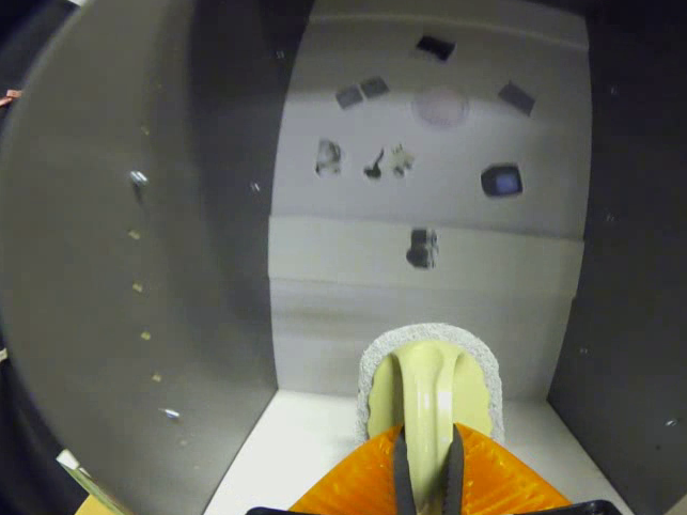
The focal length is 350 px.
- the spot at pixel (681,81) depth estimate: 13.9 centimetres
- range to the cream handle at (430,393): 13.2 centimetres
- the open cabinet at (424,285) depth estimate: 36.1 centimetres
- direct distance the spot at pixel (580,91)–the cream handle at (430,393): 41.0 centimetres
- the spot at pixel (423,22) camera distance: 31.8 centimetres
